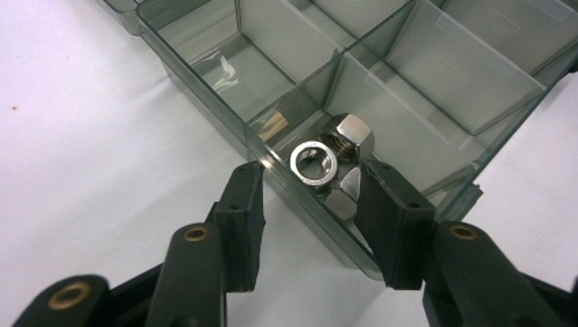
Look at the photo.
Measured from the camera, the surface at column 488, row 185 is 14.2 cm away.
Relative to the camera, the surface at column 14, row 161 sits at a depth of 12.8 cm.
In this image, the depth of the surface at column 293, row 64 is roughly 14.3 cm.
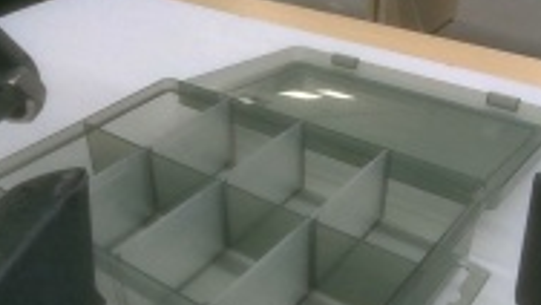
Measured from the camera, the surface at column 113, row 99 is 43.9 cm away.
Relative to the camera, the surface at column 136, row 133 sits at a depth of 35.4 cm.
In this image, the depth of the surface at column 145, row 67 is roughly 48.1 cm.
